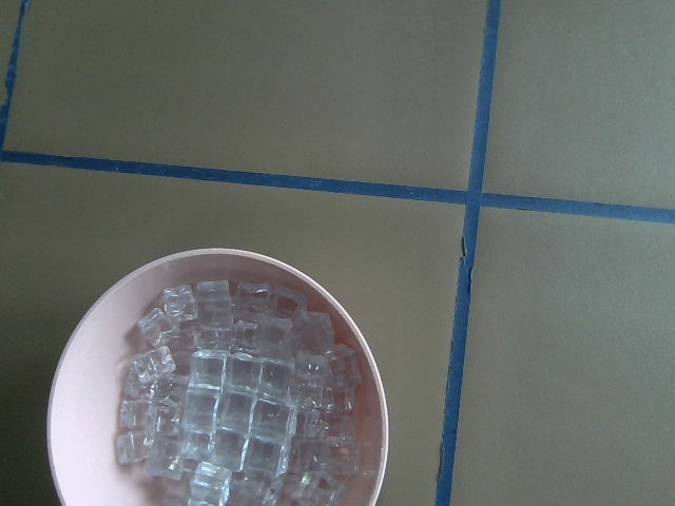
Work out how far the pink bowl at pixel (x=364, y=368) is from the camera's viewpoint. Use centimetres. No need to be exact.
around 30cm
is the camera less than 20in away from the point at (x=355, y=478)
yes
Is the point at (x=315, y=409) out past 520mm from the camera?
no
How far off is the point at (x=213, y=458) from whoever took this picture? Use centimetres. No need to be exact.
around 32cm
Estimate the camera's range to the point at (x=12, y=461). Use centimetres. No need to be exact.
around 40cm
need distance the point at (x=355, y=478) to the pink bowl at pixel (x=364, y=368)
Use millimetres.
around 72mm
